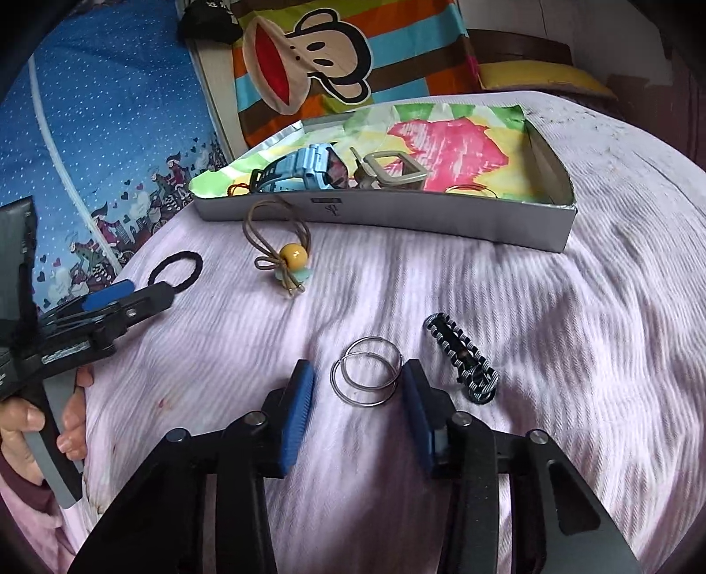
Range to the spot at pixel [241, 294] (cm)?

16.9 cm.

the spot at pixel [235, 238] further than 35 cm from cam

No.

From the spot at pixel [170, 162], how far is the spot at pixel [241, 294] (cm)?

96.3 cm.

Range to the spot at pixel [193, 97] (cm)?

75.4 cm.

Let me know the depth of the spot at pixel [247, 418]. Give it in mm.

76 mm.

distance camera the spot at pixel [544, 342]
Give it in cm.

9.9 cm.

